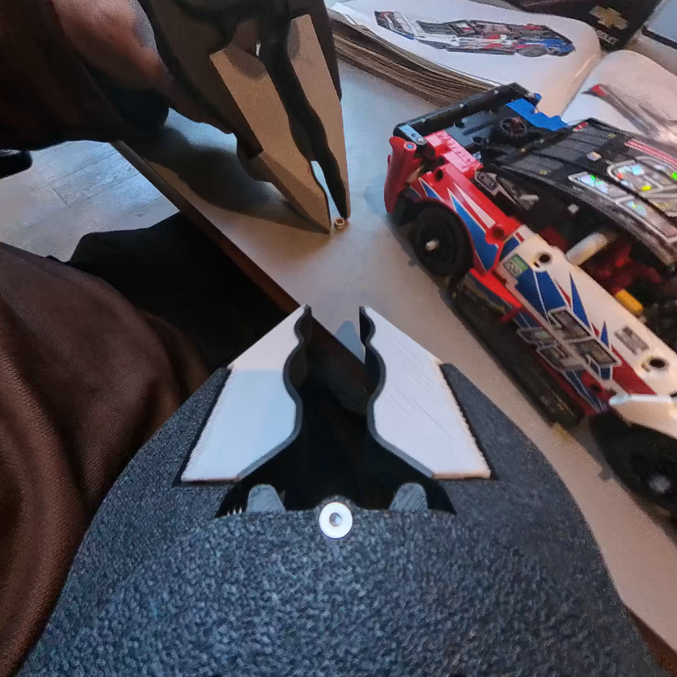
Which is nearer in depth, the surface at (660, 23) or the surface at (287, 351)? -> The surface at (287, 351).
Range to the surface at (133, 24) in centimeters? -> I'd estimate 14.2 centimeters.
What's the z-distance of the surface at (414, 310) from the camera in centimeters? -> It's 18.2 centimeters away.
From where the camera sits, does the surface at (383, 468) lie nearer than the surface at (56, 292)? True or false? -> True.
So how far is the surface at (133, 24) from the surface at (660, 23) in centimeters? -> Best guess: 63.7 centimeters.
